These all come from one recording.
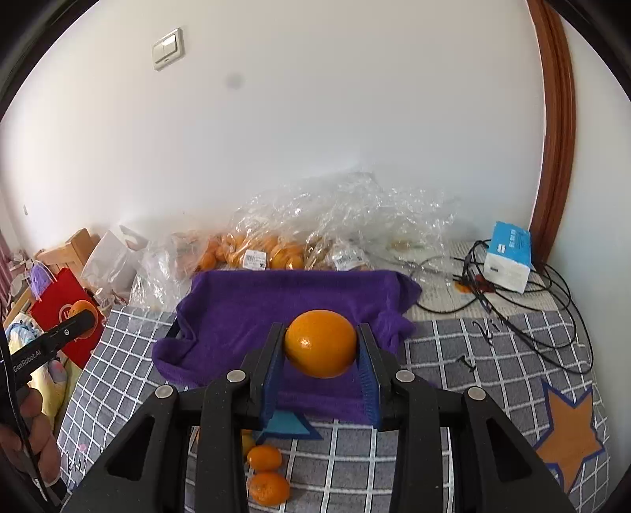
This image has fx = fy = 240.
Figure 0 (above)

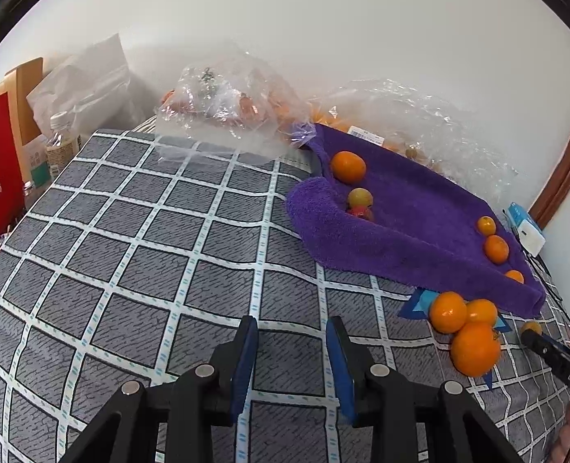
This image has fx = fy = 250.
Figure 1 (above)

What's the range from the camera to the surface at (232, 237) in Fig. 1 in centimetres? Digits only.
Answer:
17.0
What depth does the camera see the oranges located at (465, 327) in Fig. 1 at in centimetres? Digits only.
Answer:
13.8
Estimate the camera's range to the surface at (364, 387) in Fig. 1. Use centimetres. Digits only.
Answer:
6.6
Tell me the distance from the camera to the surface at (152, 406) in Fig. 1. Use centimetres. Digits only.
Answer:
5.6
